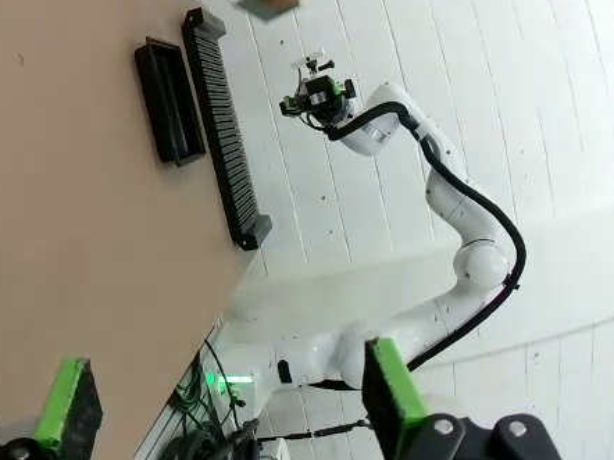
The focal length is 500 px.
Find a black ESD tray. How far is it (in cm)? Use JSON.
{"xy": [152, 53], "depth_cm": 65.5}
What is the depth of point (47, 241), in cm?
41.5
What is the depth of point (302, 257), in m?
2.180
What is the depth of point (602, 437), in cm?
205.4
